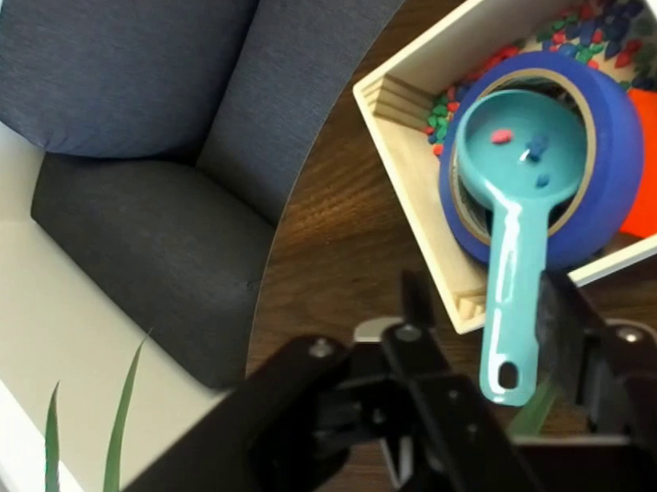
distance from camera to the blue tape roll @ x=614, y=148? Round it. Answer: About 0.22 metres.
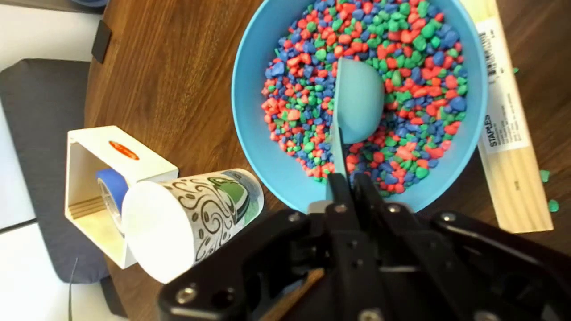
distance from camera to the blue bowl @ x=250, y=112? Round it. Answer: About 0.27 metres.
